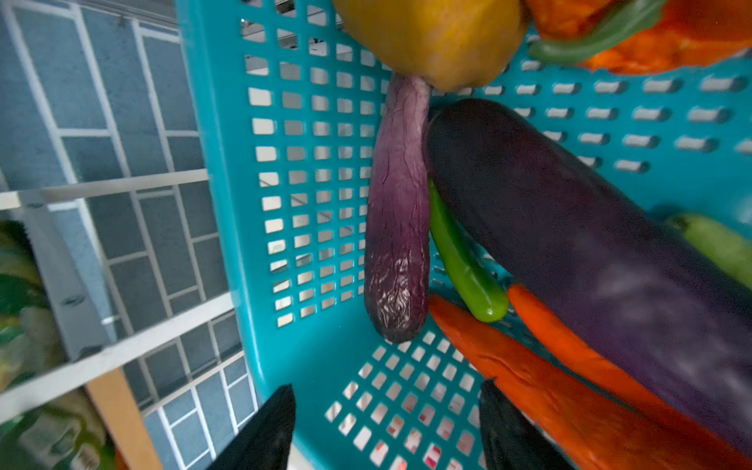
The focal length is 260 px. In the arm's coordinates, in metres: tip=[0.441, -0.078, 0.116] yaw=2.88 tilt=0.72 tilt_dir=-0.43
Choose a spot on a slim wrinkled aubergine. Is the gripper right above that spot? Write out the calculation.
Slim wrinkled aubergine: at (400, 227)
Going straight down, the gripper lands at: (468, 301)
Gap right in the picture ~ -0.033 m
Gap up in the picture ~ 0.038 m
Picture right, in the arm's axes = (cos(yaw), sin(yaw)) = (cos(2.88), sin(2.88)) = (-0.966, 0.259)
Picture up, in the arm's axes = (-sin(yaw), cos(yaw)) = (-0.259, -0.966)
Move = gap right * picture right + gap up * picture up = -0.033 * (-0.966, 0.259) + 0.038 * (-0.259, -0.966) = (0.022, -0.045) m
Goal = tip + move = (0.441, -0.078) + (0.022, -0.045) = (0.463, -0.123) m
Distance to move = sqrt(0.022**2 + (-0.045)**2) = 0.050 m
Lined up (within 0.02 m)? 0.050 >= 0.02, so no
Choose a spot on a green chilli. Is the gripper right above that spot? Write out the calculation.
Green chilli: at (459, 264)
Going straight down, the gripper lands at: (468, 301)
Gap right in the picture ~ -0.008 m
Gap up in the picture ~ 0.018 m
Picture right, in the arm's axes = (cos(yaw), sin(yaw)) = (cos(2.88), sin(2.88)) = (-0.966, 0.259)
Picture up, in the arm's axes = (-sin(yaw), cos(yaw)) = (-0.259, -0.966)
Move = gap right * picture right + gap up * picture up = -0.008 * (-0.966, 0.259) + 0.018 * (-0.259, -0.966) = (0.003, -0.019) m
Goal = tip + move = (0.441, -0.078) + (0.003, -0.019) = (0.444, -0.097) m
Distance to move = sqrt(0.003**2 + (-0.019)**2) = 0.019 m
Lined up (within 0.02 m)? 0.019 < 0.02, so yes
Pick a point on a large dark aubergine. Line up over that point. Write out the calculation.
Large dark aubergine: at (590, 244)
Going straight down, the gripper lands at: (468, 301)
Gap right in the picture ~ 0.046 m
Gap up in the picture ~ 0.051 m
Picture right, in the arm's axes = (cos(yaw), sin(yaw)) = (cos(2.88), sin(2.88)) = (-0.966, 0.259)
Picture up, in the arm's axes = (-sin(yaw), cos(yaw)) = (-0.259, -0.966)
Move = gap right * picture right + gap up * picture up = 0.046 * (-0.966, 0.259) + 0.051 * (-0.259, -0.966) = (-0.058, -0.037) m
Goal = tip + move = (0.441, -0.078) + (-0.058, -0.037) = (0.383, -0.115) m
Distance to move = sqrt((-0.058)**2 + (-0.037)**2) = 0.069 m
Lined up before moving (within 0.02 m)? 0.069 >= 0.02, so no
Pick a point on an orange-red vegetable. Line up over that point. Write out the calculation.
Orange-red vegetable: at (549, 398)
Going straight down, the gripper lands at: (468, 301)
Gap right in the picture ~ 0.047 m
Gap up in the picture ~ -0.021 m
Picture right, in the arm's axes = (cos(yaw), sin(yaw)) = (cos(2.88), sin(2.88)) = (-0.966, 0.259)
Picture up, in the arm's axes = (-sin(yaw), cos(yaw)) = (-0.259, -0.966)
Move = gap right * picture right + gap up * picture up = 0.047 * (-0.966, 0.259) + (-0.021) * (-0.259, -0.966) = (-0.040, 0.032) m
Goal = tip + move = (0.441, -0.078) + (-0.040, 0.032) = (0.401, -0.046) m
Distance to move = sqrt((-0.040)**2 + 0.032**2) = 0.051 m
Lined up before moving (within 0.02 m)? 0.051 >= 0.02, so no
